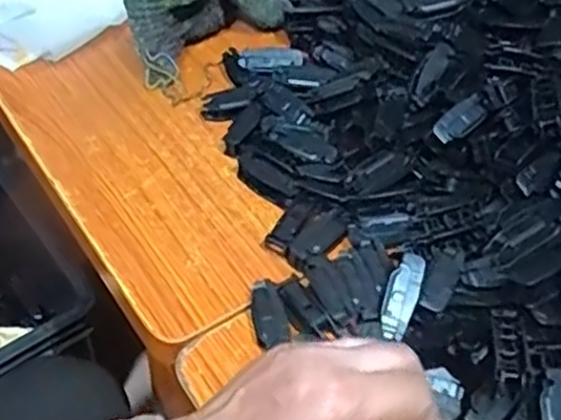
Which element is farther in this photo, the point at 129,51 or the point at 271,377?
the point at 129,51

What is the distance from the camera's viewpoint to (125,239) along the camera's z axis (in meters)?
0.45

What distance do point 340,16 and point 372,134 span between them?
155 mm

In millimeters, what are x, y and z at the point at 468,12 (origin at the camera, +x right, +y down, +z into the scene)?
(135, -143, 522)

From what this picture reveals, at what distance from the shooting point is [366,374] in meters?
0.31

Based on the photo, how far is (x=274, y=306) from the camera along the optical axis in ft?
1.35

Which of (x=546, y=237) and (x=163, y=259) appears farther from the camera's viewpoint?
(x=163, y=259)

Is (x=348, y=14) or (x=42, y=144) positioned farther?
(x=348, y=14)

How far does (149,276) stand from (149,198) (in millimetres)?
63

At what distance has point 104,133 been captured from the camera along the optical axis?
0.51 m

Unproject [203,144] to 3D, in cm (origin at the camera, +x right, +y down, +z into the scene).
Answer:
(-5.6, -4.7, 51.2)

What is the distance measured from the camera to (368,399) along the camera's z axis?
0.30 meters

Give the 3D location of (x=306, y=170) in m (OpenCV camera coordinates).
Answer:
(0.017, -0.027, 0.484)

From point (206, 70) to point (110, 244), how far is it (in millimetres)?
183

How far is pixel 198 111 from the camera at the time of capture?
0.53 meters

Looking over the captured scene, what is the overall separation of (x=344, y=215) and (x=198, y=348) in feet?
0.41

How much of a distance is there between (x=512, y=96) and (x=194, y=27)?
0.806ft

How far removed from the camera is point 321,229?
0.45 m

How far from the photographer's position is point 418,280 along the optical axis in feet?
1.33

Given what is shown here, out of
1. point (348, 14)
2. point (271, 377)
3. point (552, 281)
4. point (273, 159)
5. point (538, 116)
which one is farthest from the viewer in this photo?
point (348, 14)

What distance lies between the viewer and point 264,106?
519mm

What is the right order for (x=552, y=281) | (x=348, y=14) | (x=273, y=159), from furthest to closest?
(x=348, y=14) > (x=273, y=159) > (x=552, y=281)

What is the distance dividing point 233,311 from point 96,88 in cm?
22.4
